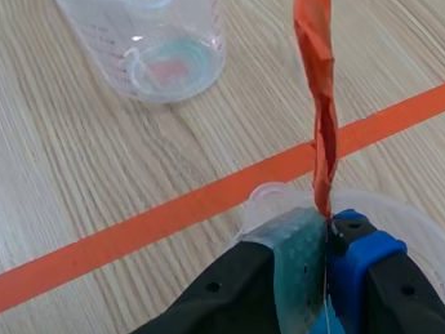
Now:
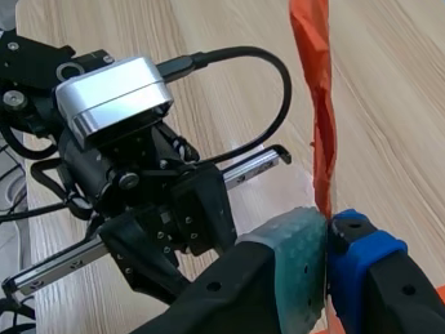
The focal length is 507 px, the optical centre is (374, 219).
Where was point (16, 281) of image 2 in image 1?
out of view
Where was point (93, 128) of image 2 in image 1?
out of view
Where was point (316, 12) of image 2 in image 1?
moved
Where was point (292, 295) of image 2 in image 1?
on the gripper
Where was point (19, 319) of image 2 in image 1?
out of view
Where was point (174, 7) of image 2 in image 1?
out of view
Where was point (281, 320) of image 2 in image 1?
on the gripper
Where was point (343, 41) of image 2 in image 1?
out of view
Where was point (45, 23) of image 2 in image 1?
out of view
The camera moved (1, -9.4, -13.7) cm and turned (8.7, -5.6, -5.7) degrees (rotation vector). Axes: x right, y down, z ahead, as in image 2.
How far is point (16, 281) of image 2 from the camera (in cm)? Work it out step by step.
Match in image 1: out of view, so can't triangulate
Depth ≈ 24.7 cm
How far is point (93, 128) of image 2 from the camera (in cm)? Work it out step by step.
Match in image 1: out of view, so can't triangulate
Depth ≈ 20.8 cm
